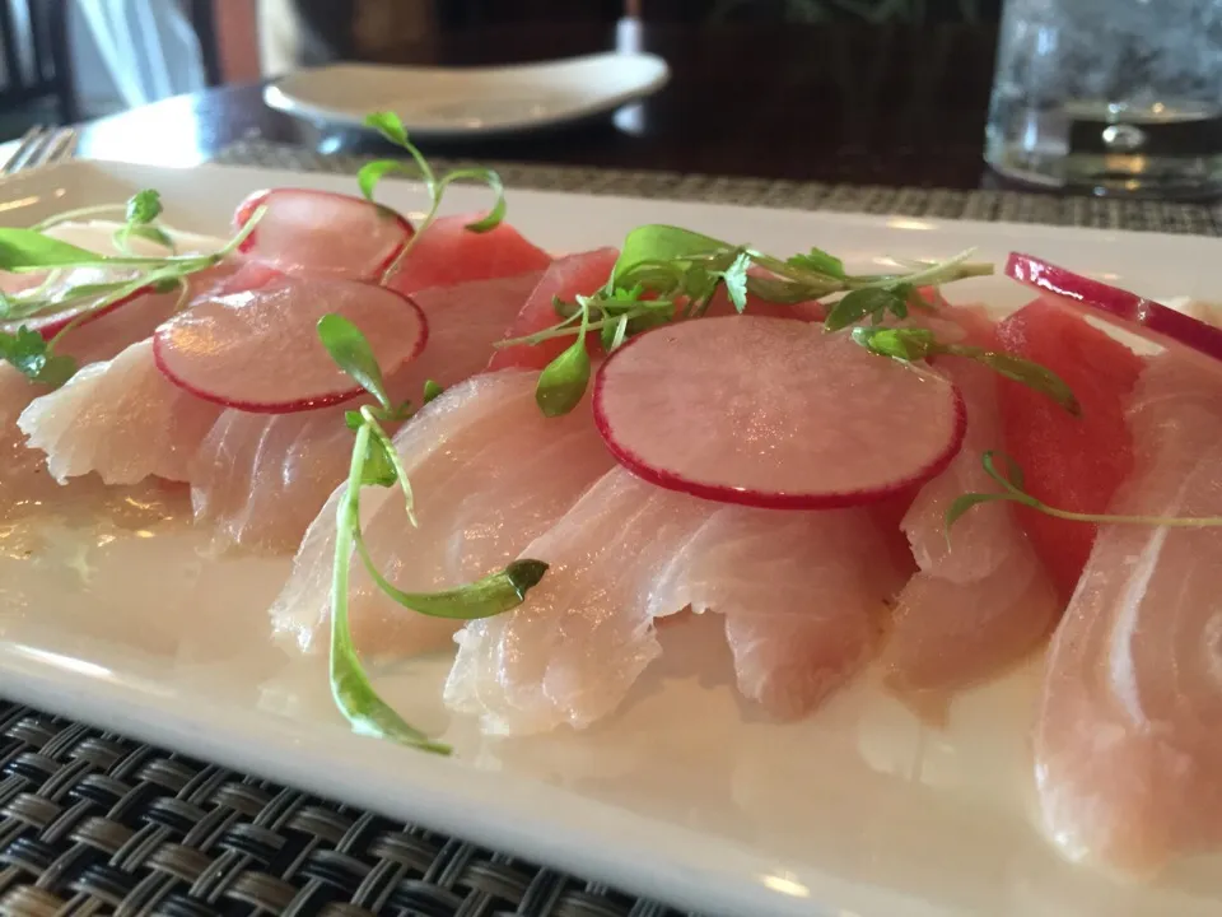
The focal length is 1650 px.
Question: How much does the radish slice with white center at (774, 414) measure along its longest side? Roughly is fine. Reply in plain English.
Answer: Around 3cm, longest side.

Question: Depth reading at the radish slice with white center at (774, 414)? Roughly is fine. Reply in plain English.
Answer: The radish slice with white center at (774, 414) sits about 14cm away.

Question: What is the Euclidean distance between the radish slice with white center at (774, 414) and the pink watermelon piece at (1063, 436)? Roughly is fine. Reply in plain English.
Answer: They're about 3cm apart.

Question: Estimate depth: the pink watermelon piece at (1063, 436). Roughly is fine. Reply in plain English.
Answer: Depth: 15cm.

